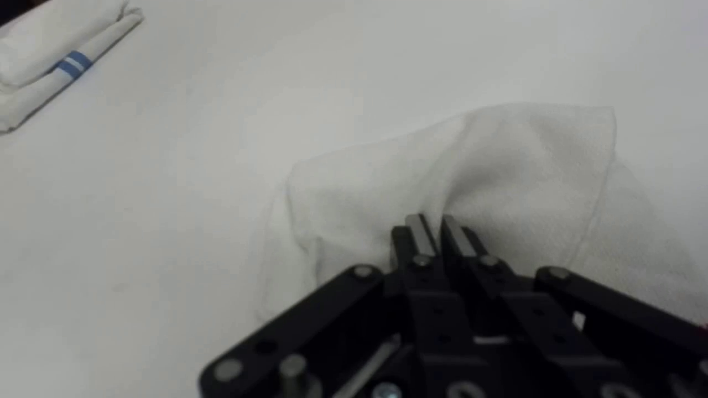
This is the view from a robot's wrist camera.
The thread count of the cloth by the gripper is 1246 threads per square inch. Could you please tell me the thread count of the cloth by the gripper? The cloth by the gripper has a thread count of 1246 threads per square inch.
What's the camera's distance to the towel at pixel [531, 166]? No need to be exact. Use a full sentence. The z-distance from the camera to the towel at pixel [531, 166] is 17 cm.
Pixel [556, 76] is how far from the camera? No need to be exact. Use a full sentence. Along the camera's viewing axis, pixel [556, 76] is 22 cm out.
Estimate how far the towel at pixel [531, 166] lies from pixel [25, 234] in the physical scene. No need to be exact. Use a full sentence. The segment joining pixel [25, 234] and the towel at pixel [531, 166] has a length of 31 cm.
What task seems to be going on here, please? The gripper seems to be grasping or folding a piece of cloth.
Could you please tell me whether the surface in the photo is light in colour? Yes, it is.
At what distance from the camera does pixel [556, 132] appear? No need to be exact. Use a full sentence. The camera depth at pixel [556, 132] is 17 cm.
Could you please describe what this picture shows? A black robotic gripper is positioned at a white cloth on a pale surface, with more folded white fabric bearing blue stripes in the upper left corner.
